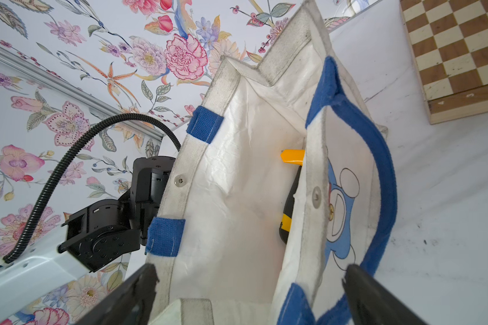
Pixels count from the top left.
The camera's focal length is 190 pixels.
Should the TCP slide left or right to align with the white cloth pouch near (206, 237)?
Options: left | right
left
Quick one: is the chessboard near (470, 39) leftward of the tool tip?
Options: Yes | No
No
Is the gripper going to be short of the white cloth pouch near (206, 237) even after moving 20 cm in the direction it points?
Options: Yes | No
No
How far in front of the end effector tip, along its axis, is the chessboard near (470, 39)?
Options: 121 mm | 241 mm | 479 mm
241 mm
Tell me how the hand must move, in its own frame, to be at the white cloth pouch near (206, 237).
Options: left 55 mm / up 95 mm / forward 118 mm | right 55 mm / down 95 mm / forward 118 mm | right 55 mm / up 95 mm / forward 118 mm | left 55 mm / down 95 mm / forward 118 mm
left 55 mm / down 95 mm / forward 118 mm
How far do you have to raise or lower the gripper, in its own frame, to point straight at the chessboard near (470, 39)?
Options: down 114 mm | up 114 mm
up 114 mm
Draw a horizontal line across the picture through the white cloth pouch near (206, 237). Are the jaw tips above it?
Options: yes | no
no
